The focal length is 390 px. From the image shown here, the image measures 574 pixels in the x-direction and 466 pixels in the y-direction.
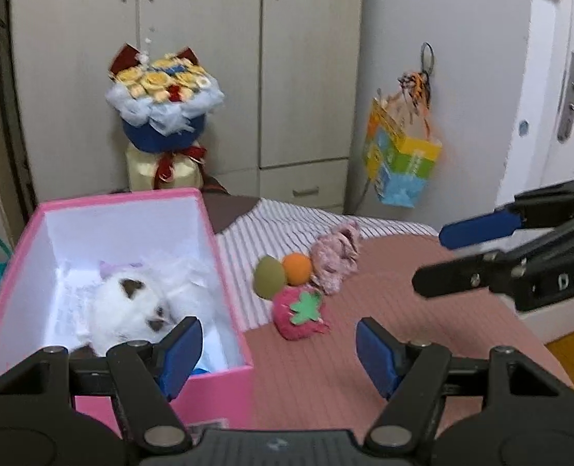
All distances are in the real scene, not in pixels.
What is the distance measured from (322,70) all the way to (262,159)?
352 millimetres

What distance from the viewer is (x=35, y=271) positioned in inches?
14.13

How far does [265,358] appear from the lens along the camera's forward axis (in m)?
0.382

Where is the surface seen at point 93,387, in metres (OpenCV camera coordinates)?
(-0.050, 0.041, 0.086)

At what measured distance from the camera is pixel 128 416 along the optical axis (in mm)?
65

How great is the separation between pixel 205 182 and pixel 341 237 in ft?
2.256

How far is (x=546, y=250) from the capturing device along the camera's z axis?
14.4 cm

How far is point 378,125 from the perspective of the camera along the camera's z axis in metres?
1.020

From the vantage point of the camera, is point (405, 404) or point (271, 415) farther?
point (271, 415)

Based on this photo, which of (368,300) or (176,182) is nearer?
(368,300)

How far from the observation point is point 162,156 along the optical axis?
87.6 cm

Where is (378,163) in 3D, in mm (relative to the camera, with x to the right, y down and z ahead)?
(249, -188, 1017)

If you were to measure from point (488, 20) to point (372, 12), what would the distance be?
53.8 centimetres

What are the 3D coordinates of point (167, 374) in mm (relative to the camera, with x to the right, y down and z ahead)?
(-34, 40, 101)

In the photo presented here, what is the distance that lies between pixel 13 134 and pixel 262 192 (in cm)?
83.4

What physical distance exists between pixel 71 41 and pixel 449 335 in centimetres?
105.2

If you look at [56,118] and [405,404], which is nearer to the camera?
[405,404]

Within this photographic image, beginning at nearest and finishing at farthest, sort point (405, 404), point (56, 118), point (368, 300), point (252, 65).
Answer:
point (405, 404) < point (368, 300) < point (56, 118) < point (252, 65)

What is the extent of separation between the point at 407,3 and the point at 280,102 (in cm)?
50.3

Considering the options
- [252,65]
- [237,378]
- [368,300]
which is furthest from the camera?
[252,65]

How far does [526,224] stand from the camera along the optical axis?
0.706ft

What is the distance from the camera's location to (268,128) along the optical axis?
1.181 m

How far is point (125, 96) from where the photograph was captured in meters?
0.729
